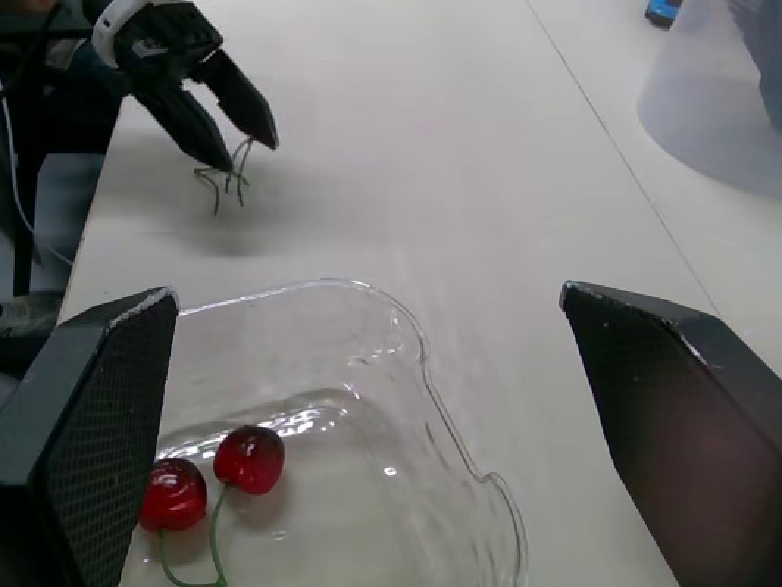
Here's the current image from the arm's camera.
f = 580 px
**Question:** How wide is the red cherry at column 250, row 455, for grasping purposes in cm? Round it. Say it as you would aloud.
**Answer:** Three centimetres.

